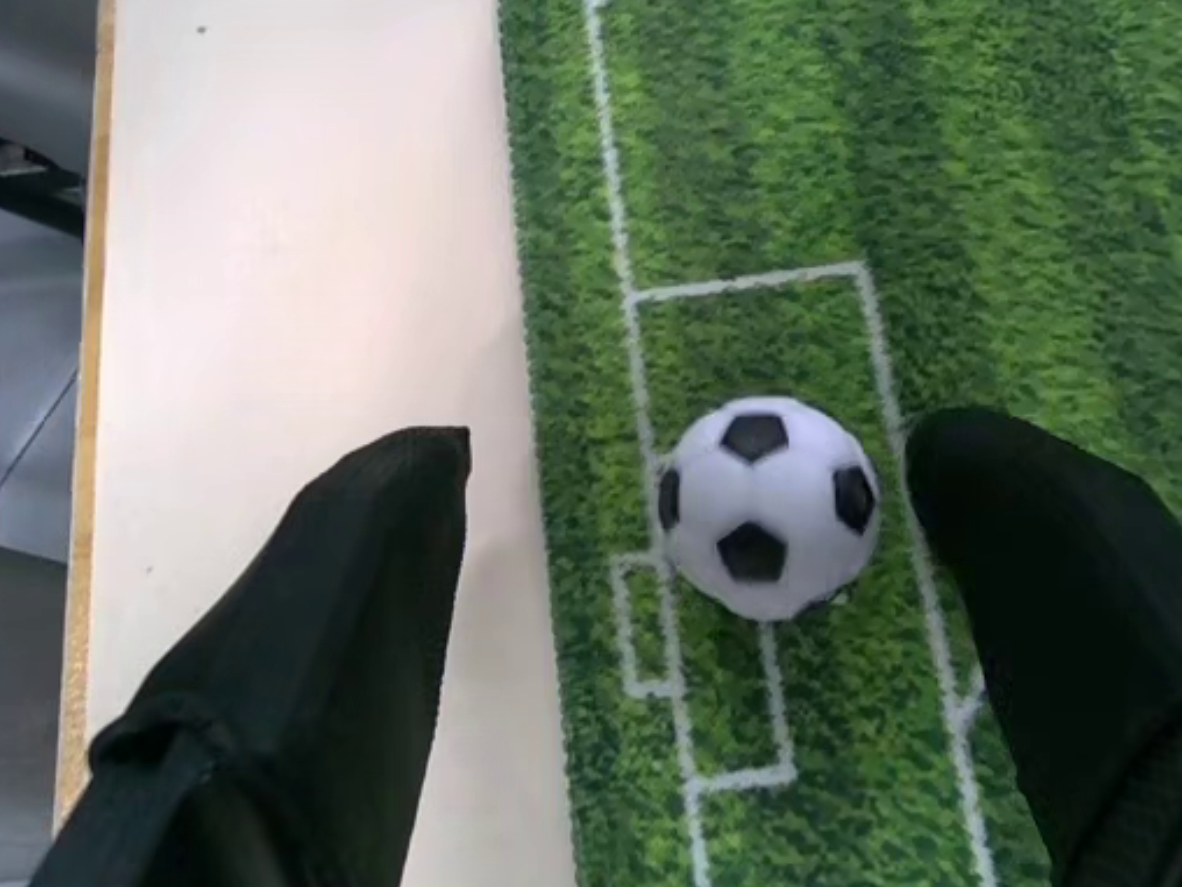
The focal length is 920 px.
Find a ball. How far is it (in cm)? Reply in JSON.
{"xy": [766, 494], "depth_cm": 9.4}
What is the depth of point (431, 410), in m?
0.118
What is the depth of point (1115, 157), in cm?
11.8
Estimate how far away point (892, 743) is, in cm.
10.1
